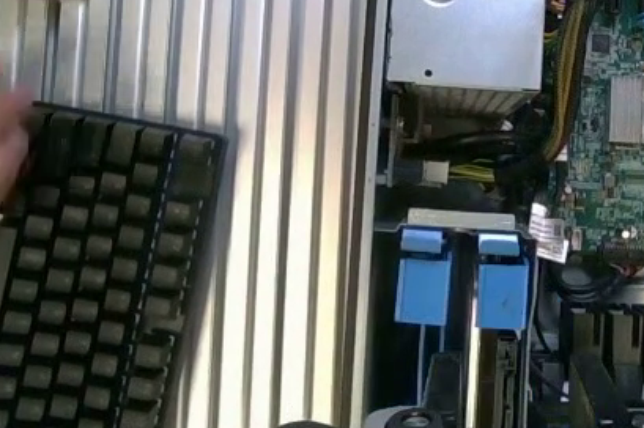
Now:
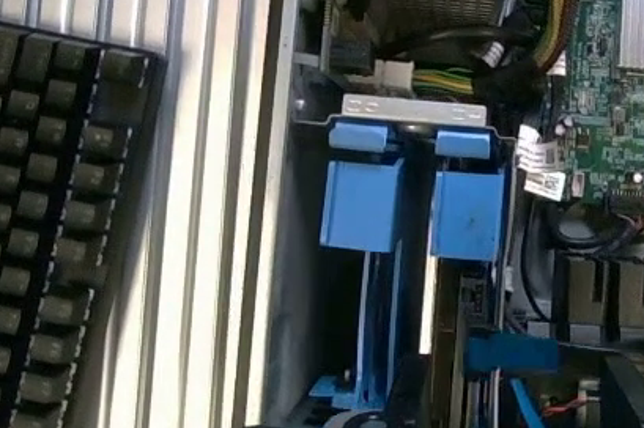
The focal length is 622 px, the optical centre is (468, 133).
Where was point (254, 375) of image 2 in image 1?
[353, 421]
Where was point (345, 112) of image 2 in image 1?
[410, 222]
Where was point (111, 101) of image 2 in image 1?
[185, 179]
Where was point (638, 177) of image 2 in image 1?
[626, 233]
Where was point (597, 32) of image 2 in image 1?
[590, 111]
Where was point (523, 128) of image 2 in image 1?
[535, 205]
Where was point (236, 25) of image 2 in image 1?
[285, 107]
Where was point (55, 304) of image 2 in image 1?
[147, 351]
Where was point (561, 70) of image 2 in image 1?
[564, 156]
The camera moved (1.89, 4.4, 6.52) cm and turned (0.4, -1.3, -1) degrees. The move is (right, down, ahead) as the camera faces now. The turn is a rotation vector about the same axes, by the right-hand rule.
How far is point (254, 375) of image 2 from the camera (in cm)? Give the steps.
Match in image 1: (353, 421)
Lens distortion: small
Corrected for the turn = (353, 421) rotated by (-0.4, 1.3, 1) degrees = (362, 423)
Disparity in x = 362 − 254 = 108 px
Pixels from centre = 362 − 468 = -106 px
Depth = (focal length × move right − pixels from centre × move ahead) ÷ disparity = (622 × 1.89 − (-106) × 6.52) ÷ 108 = (1175.58 − (-691.12)) ÷ 108 = 1866.7 ÷ 108 = 17.3 cm
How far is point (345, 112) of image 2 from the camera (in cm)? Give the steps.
Match in image 1: (410, 222)
Lens distortion: small
Corrected for the turn = (410, 222) rotated by (-0.4, 1.3, 1) degrees = (423, 225)
Disparity in y = 225 − 112 = 113 px
Pixels from centre = 225 − 133 = 92 px
Depth = (focal length × move down − pixels from centre × move ahead) ÷ disparity = (622 × 4.4 − 92 × 6.52) ÷ 113 = (2736.8 − 599.84) ÷ 113 = 2136.96 ÷ 113 = 18.9 cm
